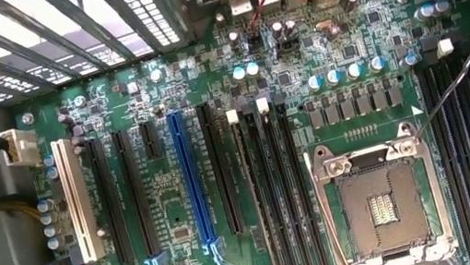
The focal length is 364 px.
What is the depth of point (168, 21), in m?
0.205
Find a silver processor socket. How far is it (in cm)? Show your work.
Pixel: (383, 205)
Opposite edges: (330, 221), (439, 188)
Size in the image = √((439 − 330)² + (221 − 188)²) = 114 px
True size ≈ 7.4 cm
Depth = focal length × true size ÷ size in the image = 364 × 7.4 ÷ 114 = 23.6 cm
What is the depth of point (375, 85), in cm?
23.7
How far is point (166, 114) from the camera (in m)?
0.252
